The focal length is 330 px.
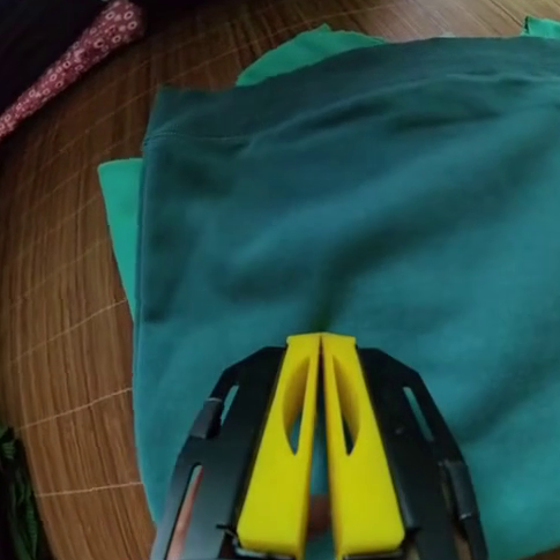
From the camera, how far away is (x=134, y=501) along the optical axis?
0.245 metres

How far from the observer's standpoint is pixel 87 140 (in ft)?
1.381

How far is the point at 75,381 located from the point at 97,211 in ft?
0.636

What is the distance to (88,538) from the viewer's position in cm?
24.7

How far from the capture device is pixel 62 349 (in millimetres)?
321

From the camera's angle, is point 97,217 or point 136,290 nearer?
point 136,290

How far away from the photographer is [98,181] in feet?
1.239

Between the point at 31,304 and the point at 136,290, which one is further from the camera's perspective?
the point at 31,304

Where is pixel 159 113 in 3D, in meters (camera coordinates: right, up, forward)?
(-0.124, 0.173, 0.308)

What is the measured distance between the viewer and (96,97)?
1.494 ft

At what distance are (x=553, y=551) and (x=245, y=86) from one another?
0.506 metres

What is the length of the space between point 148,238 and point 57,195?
26.4 centimetres

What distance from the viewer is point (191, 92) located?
1.041ft

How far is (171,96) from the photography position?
31.6 cm

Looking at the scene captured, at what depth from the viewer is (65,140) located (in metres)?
0.446

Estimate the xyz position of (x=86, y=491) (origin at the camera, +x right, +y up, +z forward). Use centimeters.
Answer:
(-21.5, -20.7, 26.3)

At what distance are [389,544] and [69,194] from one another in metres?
0.493

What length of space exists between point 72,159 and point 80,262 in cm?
18.7

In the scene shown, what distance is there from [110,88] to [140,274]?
0.397m

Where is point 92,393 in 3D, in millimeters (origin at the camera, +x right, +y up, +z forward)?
(-195, -105, 292)
